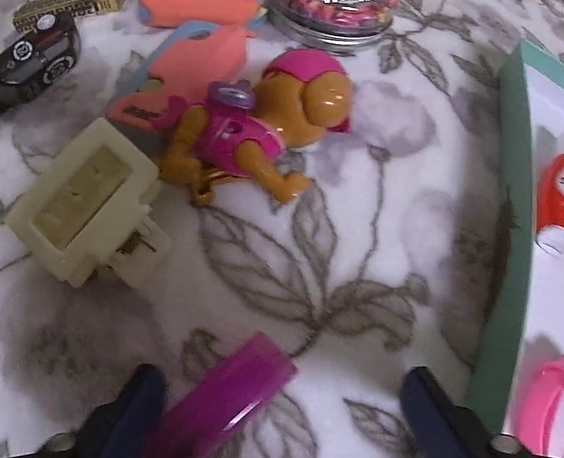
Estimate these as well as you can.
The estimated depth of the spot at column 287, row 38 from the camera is 17.9 centimeters.
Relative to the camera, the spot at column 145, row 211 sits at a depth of 11.4 centimeters.
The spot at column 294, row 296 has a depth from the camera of 12.9 centimeters.
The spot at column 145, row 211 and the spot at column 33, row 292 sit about 6.3 centimeters from each other.
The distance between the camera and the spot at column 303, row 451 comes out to 10.8 centimeters.
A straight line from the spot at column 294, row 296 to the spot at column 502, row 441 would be 8.4 centimeters long.
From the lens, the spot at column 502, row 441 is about 6.4 centimeters away.
